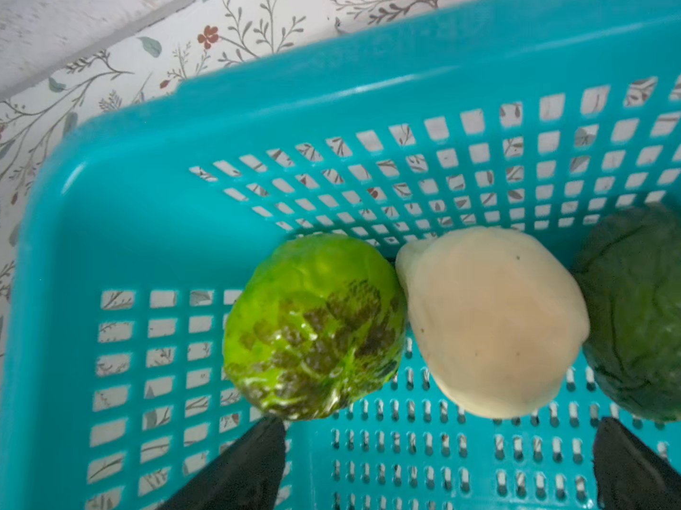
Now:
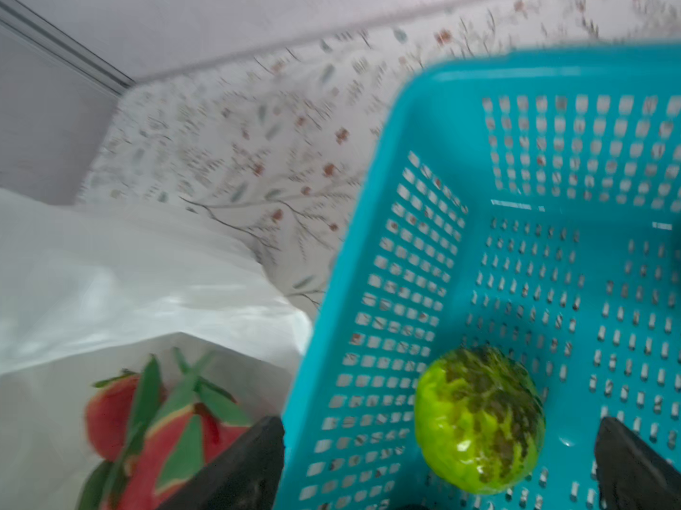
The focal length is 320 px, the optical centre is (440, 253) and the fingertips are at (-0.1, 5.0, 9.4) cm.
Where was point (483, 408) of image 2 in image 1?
out of view
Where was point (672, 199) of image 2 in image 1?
[532, 221]
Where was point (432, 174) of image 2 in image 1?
[186, 293]
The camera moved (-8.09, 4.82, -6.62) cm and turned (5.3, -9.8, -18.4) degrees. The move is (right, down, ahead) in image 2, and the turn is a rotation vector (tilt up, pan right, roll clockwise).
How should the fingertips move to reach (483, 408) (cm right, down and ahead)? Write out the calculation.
Match in image 1: out of view, so can't triangulate
Estimated depth: about 15.8 cm
Right of the camera: about 2.1 cm
Down from the camera: about 7.2 cm
From the fingertips = (right, down, depth) - fingertips = (2.1, 7.2, 15.8) - (-0.1, 5.0, 9.4) = (2.2, 2.2, 6.4) cm
Between the fingers? no
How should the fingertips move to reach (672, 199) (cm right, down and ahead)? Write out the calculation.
Match in image 1: (532, 221)
Lens distortion: small
Corrected for the turn = (532, 221) rotated by (-5.3, 9.8, 18.4) degrees = (595, 291)
Parallax in y = 291 - 199 = 92 px
Pixels from centre = 291 - 253 = 38 px
Depth = (focal length * move down - pixels from centre * move ahead) / parallax = (320 * 4.82 - 38 * (-6.62)) / 92 = (1542.4 - (-251.56)) / 92 = 1793.96 / 92 = 19.5 cm
Right of the camera: about 14.1 cm
Down from the camera: about -3.0 cm
From the fingertips = (right, down, depth) - fingertips = (14.1, -3.0, 19.5) - (-0.1, 5.0, 9.4) = (14.2, -8.0, 10.1) cm
Between the fingers? no
